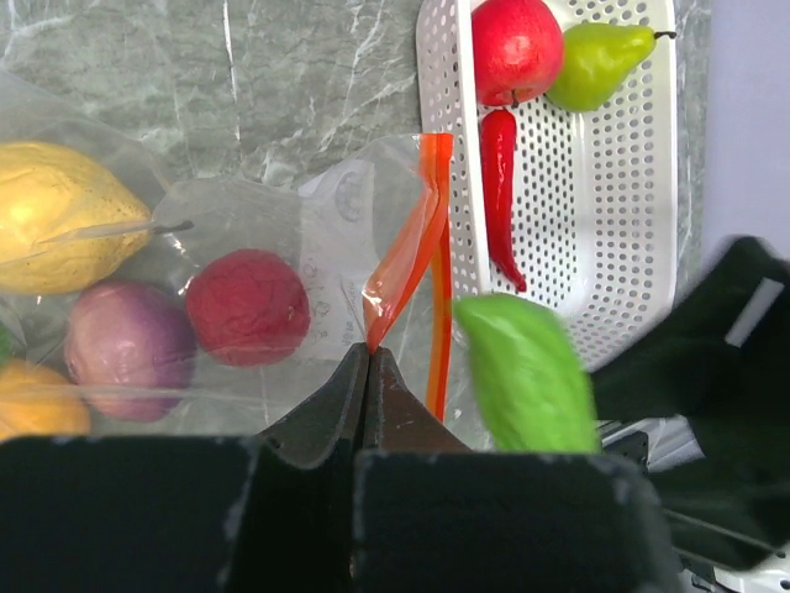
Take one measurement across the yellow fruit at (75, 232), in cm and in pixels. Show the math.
Real span ≈ 6.7 cm
Edges: (75, 151), (75, 289)
Span in pixels = 289 - 151 = 138 px
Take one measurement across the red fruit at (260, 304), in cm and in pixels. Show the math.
Real span ≈ 6.0 cm
Edges: (195, 331), (302, 288)
Span in pixels = √((302 - 195)² + (331 - 288)²) = 115 px
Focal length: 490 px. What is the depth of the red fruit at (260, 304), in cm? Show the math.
Depth = focal length × real span / span in pixels = 490 × 6.0 / 115 = 25.6 cm
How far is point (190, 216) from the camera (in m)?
0.303
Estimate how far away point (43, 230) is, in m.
0.213
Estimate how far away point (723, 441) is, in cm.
20.8
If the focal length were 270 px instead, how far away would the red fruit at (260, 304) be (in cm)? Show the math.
Depth = focal length × real span / span in pixels = 270 × 6.0 / 115 = 14.1 cm
